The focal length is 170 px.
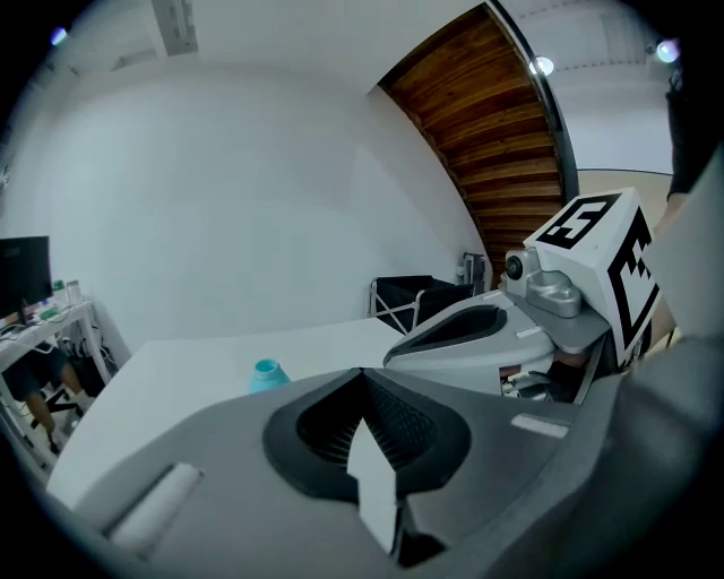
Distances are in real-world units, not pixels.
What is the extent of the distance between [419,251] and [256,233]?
145.9 centimetres

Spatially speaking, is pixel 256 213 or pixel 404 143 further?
pixel 404 143

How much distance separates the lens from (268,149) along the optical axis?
0.845m

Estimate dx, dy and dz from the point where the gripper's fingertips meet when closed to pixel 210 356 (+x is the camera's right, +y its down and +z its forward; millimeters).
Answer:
(-387, 123, 214)

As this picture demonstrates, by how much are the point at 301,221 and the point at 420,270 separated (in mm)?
1264

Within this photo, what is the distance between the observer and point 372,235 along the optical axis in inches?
54.16

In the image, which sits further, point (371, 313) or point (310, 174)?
point (371, 313)

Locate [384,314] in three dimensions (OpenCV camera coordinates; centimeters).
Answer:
(16.8, 22.2, 129.8)

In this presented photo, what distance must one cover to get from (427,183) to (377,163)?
63.8cm

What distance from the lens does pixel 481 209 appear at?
1982 mm

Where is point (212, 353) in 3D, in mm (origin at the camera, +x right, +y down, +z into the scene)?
(-388, 174, 338)

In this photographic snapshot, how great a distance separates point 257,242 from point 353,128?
3.815ft

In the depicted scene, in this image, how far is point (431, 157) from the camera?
1529mm

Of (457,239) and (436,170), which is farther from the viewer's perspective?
(457,239)

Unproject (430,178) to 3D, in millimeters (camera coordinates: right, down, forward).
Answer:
(729, -1165, 1572)

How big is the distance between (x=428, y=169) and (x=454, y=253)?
1086 mm

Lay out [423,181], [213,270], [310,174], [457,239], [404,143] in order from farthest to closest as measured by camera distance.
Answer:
[457,239] > [423,181] > [404,143] > [310,174] > [213,270]

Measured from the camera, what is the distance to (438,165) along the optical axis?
5.250ft

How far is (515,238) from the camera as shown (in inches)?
77.13

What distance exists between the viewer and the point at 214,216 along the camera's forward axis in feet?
2.609

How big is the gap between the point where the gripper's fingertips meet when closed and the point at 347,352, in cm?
33.9

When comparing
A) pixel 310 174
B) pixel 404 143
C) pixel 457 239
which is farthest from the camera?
pixel 457 239

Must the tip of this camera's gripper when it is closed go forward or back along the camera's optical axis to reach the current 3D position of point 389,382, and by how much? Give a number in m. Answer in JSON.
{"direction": "back", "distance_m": 0.033}

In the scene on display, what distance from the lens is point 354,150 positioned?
1129 millimetres

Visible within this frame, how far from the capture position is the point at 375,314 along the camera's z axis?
1.422 metres

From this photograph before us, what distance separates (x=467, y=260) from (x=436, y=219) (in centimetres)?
68.6

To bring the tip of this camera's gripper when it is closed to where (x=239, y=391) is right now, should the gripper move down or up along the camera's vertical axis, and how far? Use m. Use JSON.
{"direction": "down", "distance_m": 0.148}
